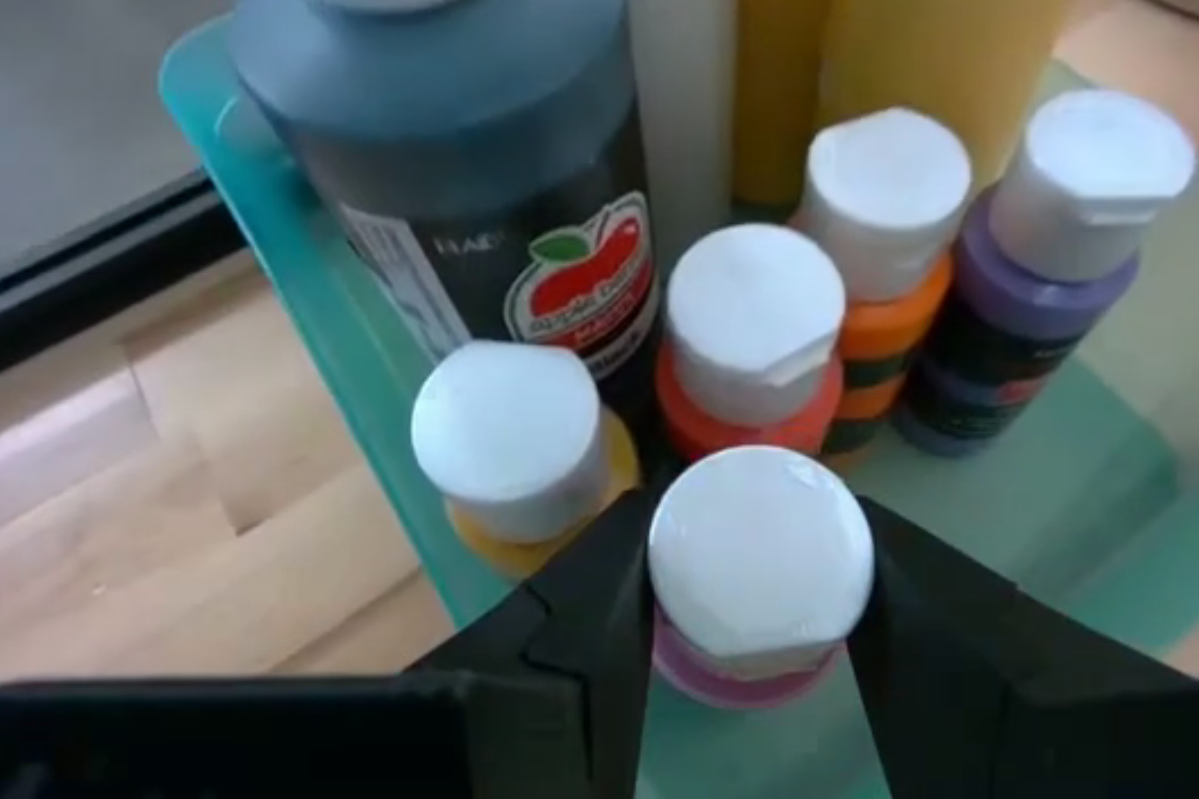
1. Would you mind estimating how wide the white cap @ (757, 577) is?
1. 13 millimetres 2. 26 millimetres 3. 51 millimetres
2.
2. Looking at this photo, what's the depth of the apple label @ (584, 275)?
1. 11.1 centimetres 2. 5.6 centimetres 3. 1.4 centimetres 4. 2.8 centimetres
1.
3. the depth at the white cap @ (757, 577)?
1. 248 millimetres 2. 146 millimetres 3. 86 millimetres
3.
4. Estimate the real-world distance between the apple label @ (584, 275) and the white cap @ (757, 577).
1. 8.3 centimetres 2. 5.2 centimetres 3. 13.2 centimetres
2.
